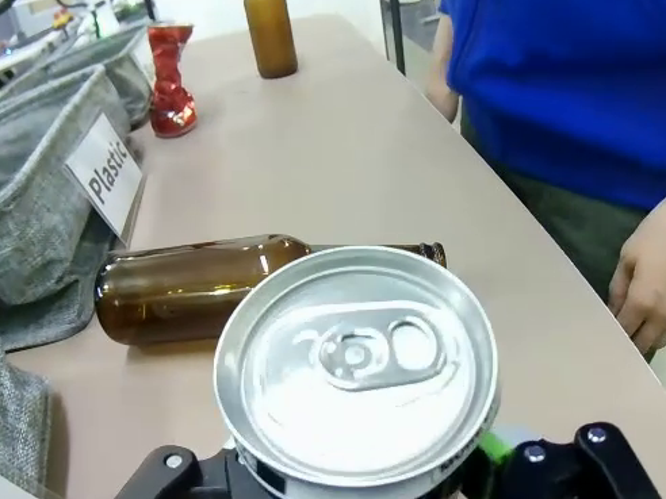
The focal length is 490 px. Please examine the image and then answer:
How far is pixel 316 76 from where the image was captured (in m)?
0.606

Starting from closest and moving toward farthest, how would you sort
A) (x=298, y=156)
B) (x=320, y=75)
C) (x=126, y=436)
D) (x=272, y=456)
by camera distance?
(x=272, y=456)
(x=126, y=436)
(x=298, y=156)
(x=320, y=75)

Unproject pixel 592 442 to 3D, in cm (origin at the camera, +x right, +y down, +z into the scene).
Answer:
(5.8, 4.3, 9.3)

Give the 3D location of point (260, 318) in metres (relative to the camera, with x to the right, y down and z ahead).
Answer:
(-0.015, 0.014, 0.102)

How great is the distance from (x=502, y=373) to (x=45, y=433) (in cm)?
24.3

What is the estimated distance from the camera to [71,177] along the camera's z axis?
0.318 m

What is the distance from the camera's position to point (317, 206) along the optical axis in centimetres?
37.4

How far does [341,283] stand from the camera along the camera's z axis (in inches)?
4.15

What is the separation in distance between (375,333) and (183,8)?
74.13 inches

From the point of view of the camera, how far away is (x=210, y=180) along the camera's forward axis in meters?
0.431

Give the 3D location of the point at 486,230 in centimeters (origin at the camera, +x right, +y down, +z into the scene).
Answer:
(10.5, -1.3, 32.4)

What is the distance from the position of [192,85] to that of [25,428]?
0.557 meters

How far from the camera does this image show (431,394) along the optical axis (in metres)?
0.091

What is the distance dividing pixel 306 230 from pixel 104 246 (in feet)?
0.522

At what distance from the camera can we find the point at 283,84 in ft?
1.964

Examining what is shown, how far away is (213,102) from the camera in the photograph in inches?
23.13

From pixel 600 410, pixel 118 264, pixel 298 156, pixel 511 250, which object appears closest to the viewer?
pixel 600 410

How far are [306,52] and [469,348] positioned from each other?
685 millimetres

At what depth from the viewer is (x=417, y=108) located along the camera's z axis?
489 mm

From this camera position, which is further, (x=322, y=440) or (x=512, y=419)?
(x=512, y=419)

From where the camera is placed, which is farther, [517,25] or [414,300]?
[517,25]

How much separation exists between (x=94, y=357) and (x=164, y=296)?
0.269 feet

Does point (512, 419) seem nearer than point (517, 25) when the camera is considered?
Yes
